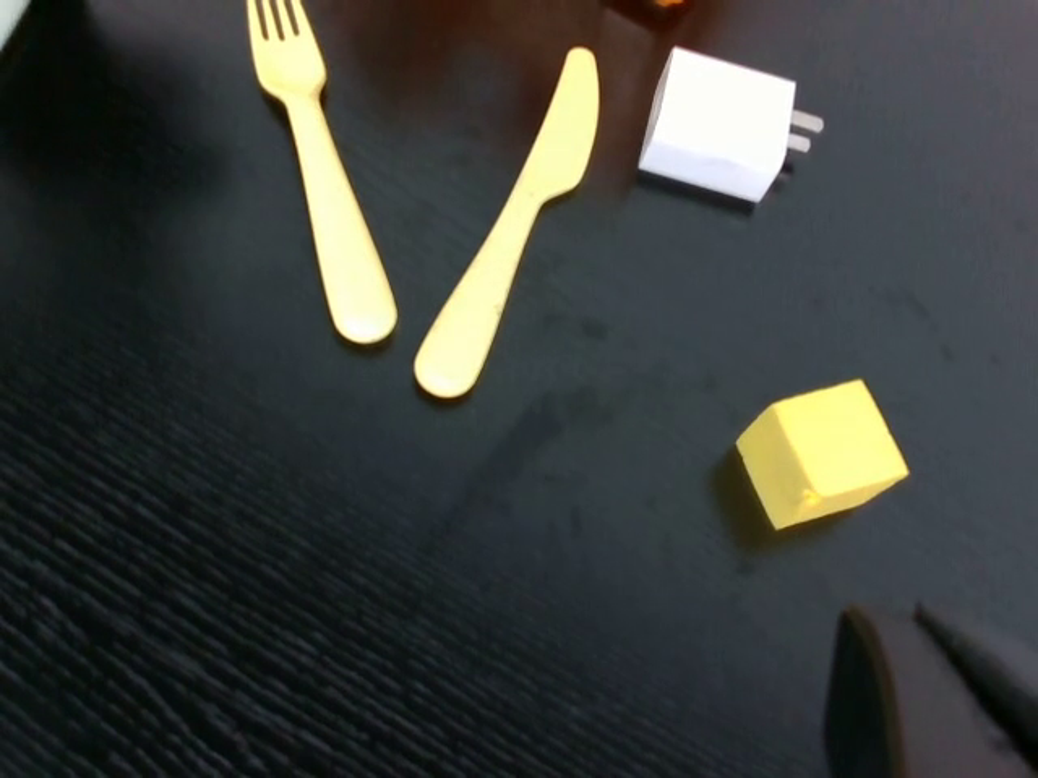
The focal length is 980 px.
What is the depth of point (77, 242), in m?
0.348
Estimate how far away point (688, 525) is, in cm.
34.4
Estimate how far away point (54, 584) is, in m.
0.301
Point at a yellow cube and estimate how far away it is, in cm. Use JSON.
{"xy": [823, 453], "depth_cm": 32.4}
